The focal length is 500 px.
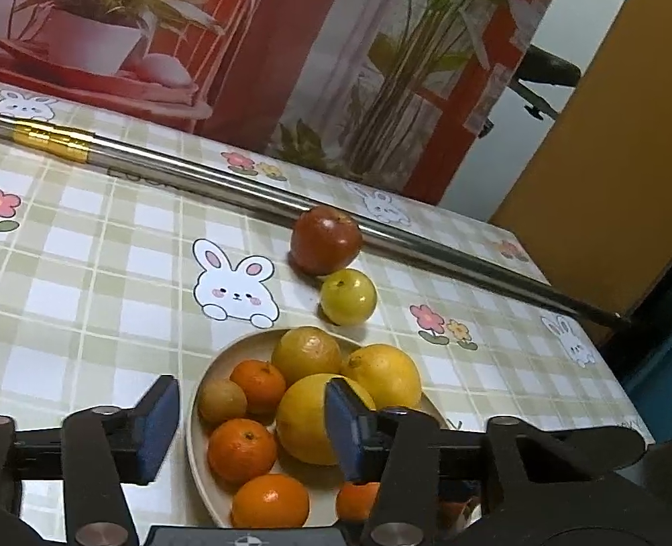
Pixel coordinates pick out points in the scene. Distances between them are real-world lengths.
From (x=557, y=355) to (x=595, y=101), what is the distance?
0.445 metres

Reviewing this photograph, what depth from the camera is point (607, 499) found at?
0.217 feet

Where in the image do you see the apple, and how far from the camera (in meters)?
(326, 239), 0.437 meters

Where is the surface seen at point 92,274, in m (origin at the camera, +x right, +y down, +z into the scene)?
(-0.174, 0.001, 0.331)

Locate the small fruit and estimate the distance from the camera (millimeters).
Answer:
[347,296], 408 millimeters

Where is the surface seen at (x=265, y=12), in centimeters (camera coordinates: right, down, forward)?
(-9.4, -39.3, 67.8)

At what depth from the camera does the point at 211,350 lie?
336 millimetres

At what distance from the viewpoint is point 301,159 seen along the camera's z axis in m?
0.876

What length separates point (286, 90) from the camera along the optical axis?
781 millimetres

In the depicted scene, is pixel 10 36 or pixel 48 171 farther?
pixel 10 36

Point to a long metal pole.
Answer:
(190,172)

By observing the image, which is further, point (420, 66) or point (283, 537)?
point (420, 66)

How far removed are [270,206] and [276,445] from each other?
281mm

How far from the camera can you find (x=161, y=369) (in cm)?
30.2

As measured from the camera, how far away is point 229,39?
692 millimetres

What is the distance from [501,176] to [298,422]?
3.807ft

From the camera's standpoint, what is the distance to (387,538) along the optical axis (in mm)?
62

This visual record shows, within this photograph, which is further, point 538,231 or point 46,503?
point 538,231

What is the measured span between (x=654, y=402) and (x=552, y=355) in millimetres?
287

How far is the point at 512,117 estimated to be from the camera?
117.5 cm
